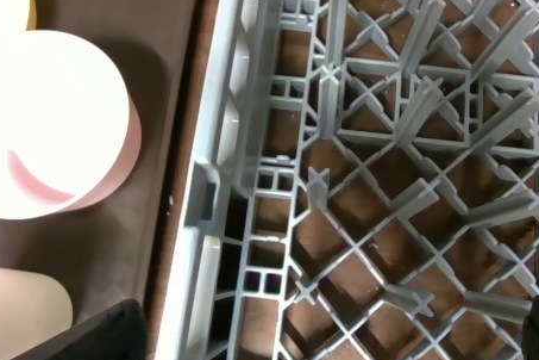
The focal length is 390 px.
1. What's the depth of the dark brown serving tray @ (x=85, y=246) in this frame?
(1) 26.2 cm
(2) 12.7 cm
(1)
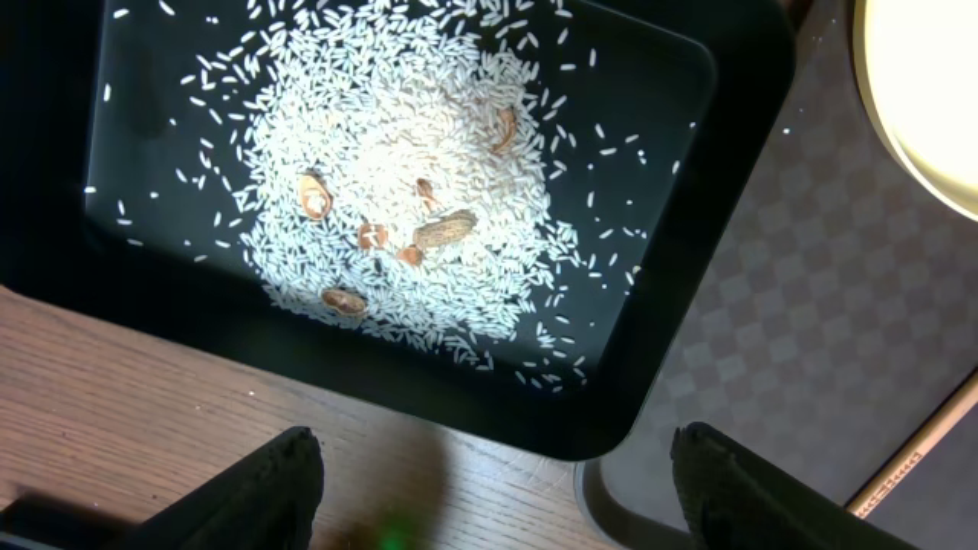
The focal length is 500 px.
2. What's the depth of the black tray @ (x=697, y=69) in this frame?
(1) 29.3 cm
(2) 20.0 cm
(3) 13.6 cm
(2)
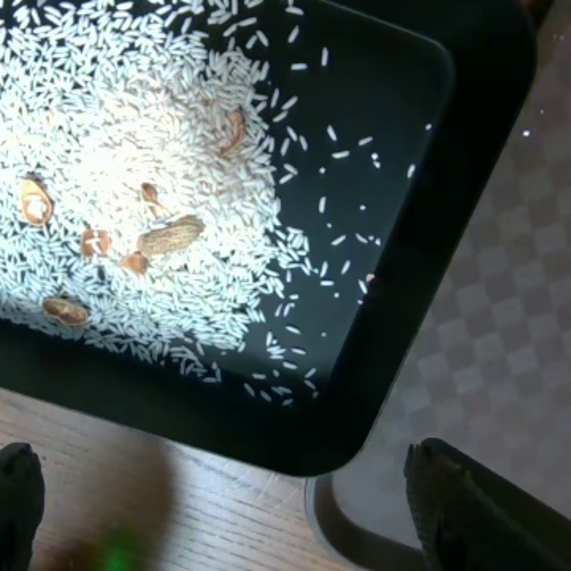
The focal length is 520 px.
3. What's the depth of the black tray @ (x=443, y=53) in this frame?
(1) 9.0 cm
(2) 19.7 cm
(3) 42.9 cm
(2)
